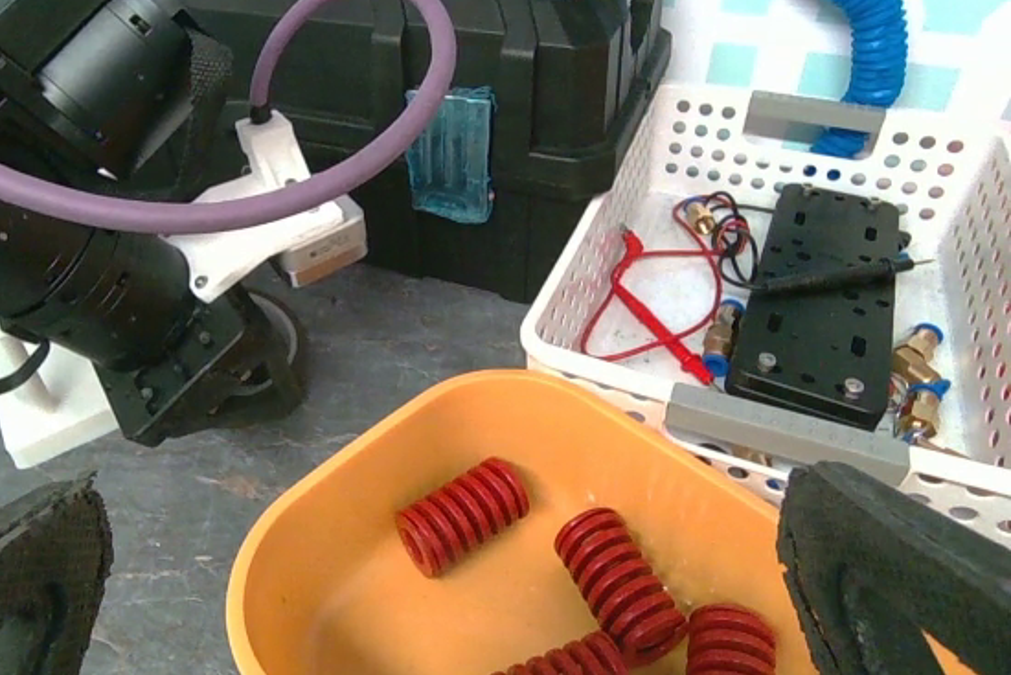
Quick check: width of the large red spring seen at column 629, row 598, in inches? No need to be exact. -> Looks like 1 inch.
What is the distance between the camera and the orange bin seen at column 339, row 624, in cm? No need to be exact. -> That's 28 centimeters.
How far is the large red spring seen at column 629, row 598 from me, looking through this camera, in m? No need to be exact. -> Close to 0.26 meters.
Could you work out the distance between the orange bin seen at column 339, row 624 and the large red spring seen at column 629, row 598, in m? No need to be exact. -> Straight line: 0.11 meters.
